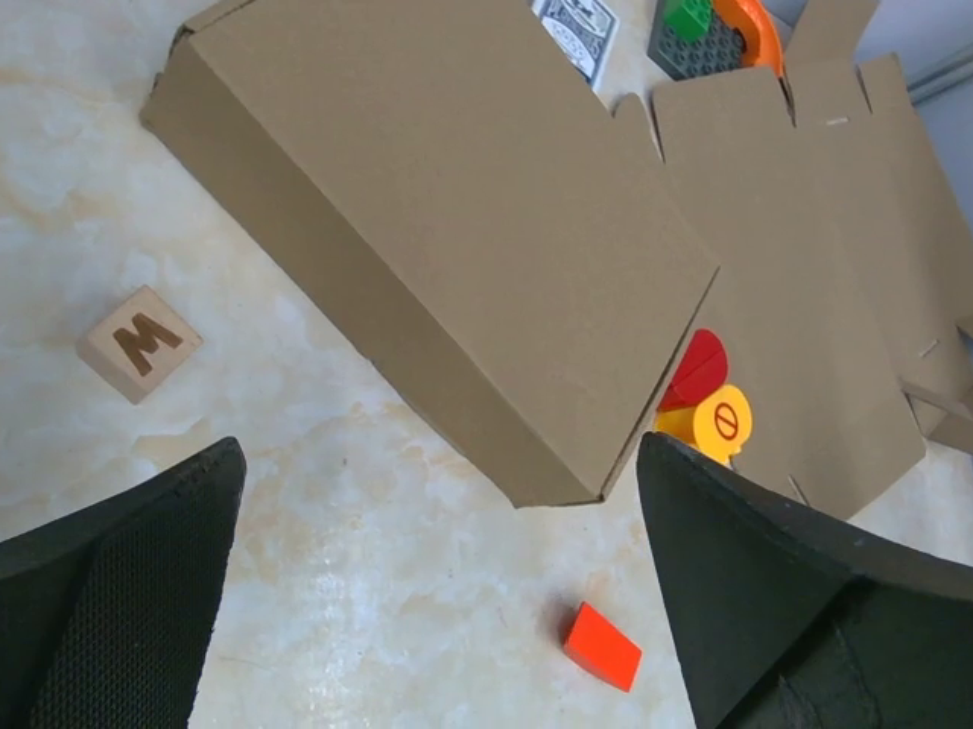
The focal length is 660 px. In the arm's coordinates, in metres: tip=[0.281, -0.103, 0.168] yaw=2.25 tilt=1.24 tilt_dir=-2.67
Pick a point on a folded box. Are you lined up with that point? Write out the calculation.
Folded box: at (443, 213)
Spot straight below the gripper: (246, 506)
Offset right in the image ≈ 0.054 m
Offset up in the image ≈ 0.123 m
Image right, in the arm's axes = (cos(yaw), sin(yaw)) = (cos(2.25), sin(2.25)) = (-0.628, 0.778)
Image up, in the arm's axes = (-sin(yaw), cos(yaw)) = (-0.778, -0.628)
Move = offset right × image right + offset up × image up = 0.054 × (-0.628, 0.778) + 0.123 × (-0.778, -0.628) = (-0.130, -0.035) m
Target = tip + move = (0.281, -0.103) + (-0.130, -0.035) = (0.151, -0.138) m
Distance to move = √((-0.130)² + (-0.035)²) = 0.135 m
Lined up (within 0.02 m)? 0.135 ≥ 0.02, so no
